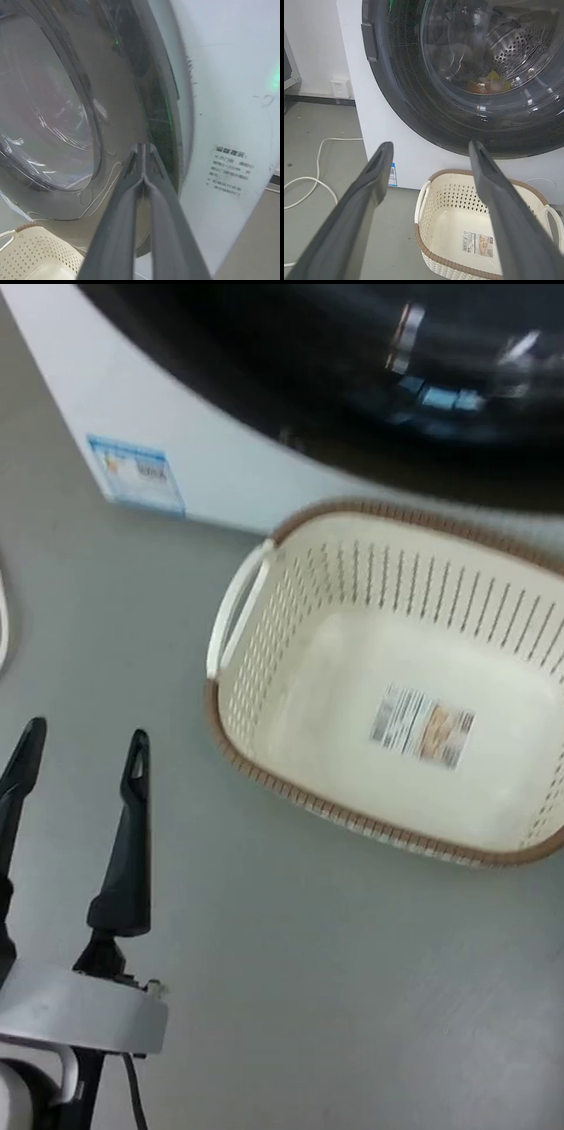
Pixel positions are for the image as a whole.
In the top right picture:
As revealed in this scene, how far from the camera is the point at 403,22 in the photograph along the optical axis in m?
0.33

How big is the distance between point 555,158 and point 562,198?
17.8 centimetres

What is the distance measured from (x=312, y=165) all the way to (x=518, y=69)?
780 mm

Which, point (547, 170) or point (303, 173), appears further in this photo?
point (303, 173)

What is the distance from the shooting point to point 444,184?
540 mm

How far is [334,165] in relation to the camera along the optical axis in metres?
0.76

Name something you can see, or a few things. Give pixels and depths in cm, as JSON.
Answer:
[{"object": "door", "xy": [403, 97], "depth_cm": 39.0}]

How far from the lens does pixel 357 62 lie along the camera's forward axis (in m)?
0.39

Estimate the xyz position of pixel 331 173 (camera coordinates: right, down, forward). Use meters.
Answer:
(-0.345, 0.125, 0.730)

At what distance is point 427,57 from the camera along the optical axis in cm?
38.1

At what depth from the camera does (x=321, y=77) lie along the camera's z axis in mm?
1073

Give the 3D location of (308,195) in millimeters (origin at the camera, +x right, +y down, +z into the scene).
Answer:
(-384, 187, 651)

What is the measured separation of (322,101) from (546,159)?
1192mm

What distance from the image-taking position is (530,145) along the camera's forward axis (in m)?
0.40

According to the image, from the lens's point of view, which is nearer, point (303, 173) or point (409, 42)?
point (409, 42)

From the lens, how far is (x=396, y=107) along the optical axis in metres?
0.41

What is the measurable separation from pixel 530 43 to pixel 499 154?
23.6 centimetres

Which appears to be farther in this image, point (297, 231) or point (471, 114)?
point (297, 231)
